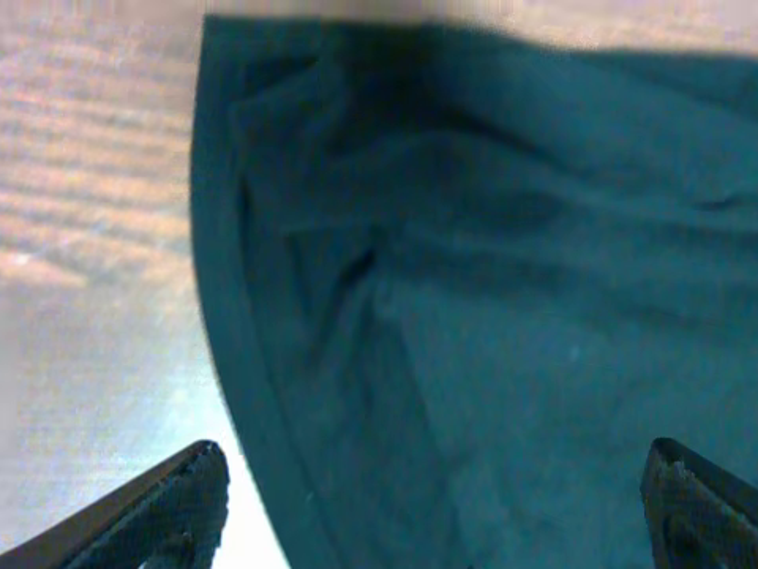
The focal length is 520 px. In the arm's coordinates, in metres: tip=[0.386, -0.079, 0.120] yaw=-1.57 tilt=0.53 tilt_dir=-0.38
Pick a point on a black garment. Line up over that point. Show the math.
Black garment: at (559, 255)
Spot straight below the gripper: (361, 371)
Offset right in the picture ≈ 0.091 m
Offset up in the picture ≈ 0.052 m
Picture right, in the arm's axes = (cos(yaw), sin(yaw)) = (cos(-1.57), sin(-1.57)) = (0.001, -1.000)
Picture up, in the arm's axes = (-sin(yaw), cos(yaw)) = (1.000, 0.001)
Move = offset right × picture right + offset up × picture up = 0.091 × (0.001, -1.000) + 0.052 × (1.000, 0.001) = (0.052, -0.091) m
New position = tip + move = (0.386, -0.079) + (0.052, -0.091) = (0.438, -0.170) m
Distance to move = √(0.052² + (-0.091)²) = 0.105 m
Already lined up (within 0.02 m)? 0.105 ≥ 0.02, so no
